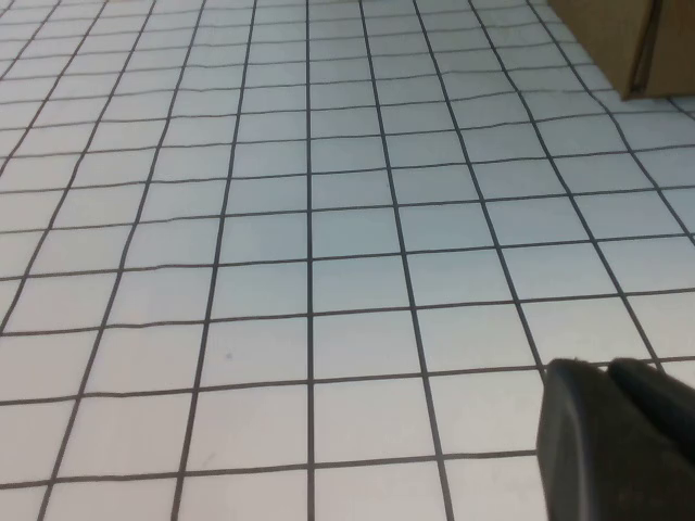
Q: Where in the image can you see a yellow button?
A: I'd need a view that shows the yellow button, and this one doesn't.
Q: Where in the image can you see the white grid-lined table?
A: (327, 250)
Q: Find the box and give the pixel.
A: (635, 45)
